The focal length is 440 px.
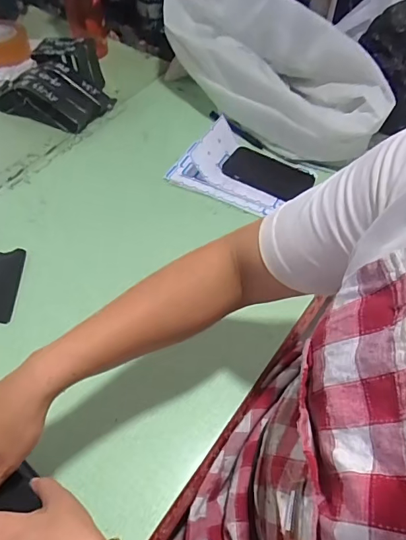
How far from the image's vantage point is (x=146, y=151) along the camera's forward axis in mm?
850

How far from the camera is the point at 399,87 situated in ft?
2.278

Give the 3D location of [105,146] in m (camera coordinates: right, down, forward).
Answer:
(-0.180, -0.228, 0.827)

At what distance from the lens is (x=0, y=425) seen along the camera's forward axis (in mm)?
342

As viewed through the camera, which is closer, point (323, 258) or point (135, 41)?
point (323, 258)

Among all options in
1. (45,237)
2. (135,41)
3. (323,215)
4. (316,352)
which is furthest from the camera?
(135,41)

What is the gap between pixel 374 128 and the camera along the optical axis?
685 millimetres

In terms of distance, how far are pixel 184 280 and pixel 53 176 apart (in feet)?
1.488

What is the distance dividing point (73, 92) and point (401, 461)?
0.804 meters

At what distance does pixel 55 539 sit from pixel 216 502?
0.239 metres

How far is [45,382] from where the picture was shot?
34.6cm

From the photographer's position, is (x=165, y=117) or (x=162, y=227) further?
(x=165, y=117)

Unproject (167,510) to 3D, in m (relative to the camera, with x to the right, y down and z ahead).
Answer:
(-0.037, 0.252, 0.443)

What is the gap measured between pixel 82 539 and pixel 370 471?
0.206m

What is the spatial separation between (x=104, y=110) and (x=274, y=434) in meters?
0.701

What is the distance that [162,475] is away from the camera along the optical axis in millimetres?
462

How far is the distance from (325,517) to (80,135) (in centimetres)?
75.7

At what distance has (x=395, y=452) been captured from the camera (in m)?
0.224

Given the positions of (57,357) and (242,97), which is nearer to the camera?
(57,357)

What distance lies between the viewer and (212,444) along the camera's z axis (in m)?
0.489

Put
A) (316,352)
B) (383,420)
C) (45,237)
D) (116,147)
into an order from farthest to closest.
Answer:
(116,147) → (45,237) → (316,352) → (383,420)

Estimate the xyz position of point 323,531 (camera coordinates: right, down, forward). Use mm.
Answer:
(71, 154, 249)

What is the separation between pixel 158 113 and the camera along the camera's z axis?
2.896 feet
